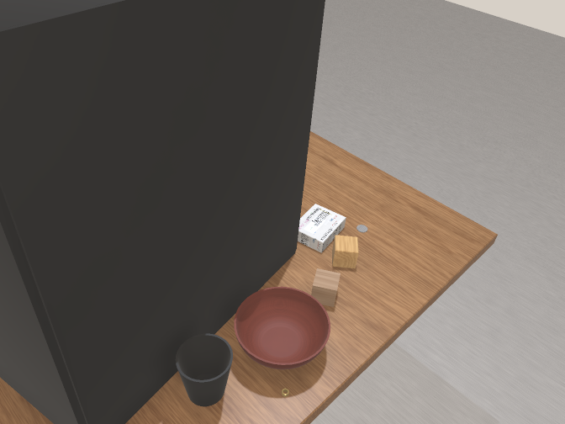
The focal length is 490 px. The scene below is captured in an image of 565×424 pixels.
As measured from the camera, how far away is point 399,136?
269.2 centimetres

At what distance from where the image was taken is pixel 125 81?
0.424 meters

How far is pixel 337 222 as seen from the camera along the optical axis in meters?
0.967

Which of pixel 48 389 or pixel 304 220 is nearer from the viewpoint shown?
pixel 48 389

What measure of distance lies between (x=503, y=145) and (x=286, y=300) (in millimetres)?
2317

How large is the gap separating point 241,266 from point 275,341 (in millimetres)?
129

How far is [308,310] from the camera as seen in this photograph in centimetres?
79.1

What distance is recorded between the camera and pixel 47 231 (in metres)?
0.420

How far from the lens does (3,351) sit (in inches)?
23.73

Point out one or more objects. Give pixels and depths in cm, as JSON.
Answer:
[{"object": "cup", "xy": [204, 365], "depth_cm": 71.0}, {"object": "box", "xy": [319, 227], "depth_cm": 95.2}, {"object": "block", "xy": [325, 287], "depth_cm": 81.3}]

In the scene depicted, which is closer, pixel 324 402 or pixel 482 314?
pixel 324 402

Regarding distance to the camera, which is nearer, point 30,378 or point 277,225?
point 30,378

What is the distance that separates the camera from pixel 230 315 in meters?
0.800

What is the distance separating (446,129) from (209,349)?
2432mm

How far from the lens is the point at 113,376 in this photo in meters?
0.589

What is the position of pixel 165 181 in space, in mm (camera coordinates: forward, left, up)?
(522, 123, 32)

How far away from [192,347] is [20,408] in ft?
0.778

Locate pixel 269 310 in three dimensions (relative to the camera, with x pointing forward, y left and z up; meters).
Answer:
(0.799, 0.021, -0.159)
